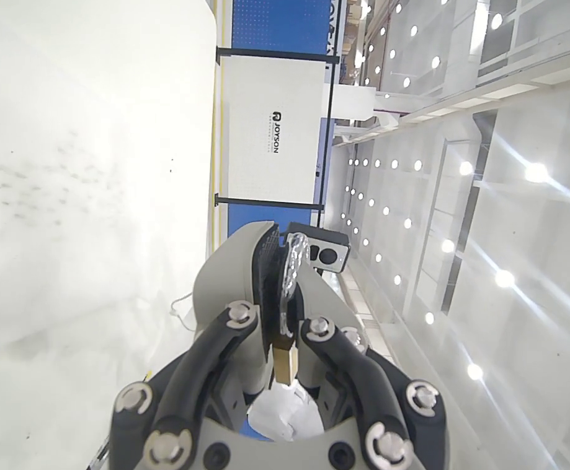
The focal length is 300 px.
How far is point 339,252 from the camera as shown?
0.29 metres

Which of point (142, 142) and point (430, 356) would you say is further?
point (430, 356)

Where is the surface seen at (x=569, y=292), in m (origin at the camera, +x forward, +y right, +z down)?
(3.164, 3.255, 0.652)

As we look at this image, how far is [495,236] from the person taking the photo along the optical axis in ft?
13.37

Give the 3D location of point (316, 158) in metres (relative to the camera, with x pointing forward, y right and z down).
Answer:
(2.888, 0.305, -0.730)

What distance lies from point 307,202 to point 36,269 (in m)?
2.89

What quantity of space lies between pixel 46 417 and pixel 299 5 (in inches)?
122.72

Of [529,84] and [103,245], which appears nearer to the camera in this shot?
[103,245]

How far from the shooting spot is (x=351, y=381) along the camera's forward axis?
73 mm

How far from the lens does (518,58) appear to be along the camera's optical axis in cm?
355.4

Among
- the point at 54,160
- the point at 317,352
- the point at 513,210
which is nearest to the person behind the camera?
the point at 317,352

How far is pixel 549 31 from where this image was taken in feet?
10.34

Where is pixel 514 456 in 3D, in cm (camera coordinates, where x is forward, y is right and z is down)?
(351.6, 305.6, 294.4)

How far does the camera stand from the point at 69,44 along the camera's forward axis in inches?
8.73

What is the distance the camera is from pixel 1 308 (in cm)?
18.5

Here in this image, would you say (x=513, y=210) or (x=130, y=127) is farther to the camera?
(x=513, y=210)

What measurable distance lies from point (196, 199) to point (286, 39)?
102.30 inches

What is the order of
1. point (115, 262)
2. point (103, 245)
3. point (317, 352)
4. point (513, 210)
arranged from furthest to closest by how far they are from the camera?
point (513, 210) > point (115, 262) > point (103, 245) > point (317, 352)

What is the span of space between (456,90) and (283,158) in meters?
3.25

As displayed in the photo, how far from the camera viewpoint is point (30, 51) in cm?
18.8

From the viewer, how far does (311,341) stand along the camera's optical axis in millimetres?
86

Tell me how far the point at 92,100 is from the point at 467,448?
5818mm

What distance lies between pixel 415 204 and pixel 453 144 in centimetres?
126.3
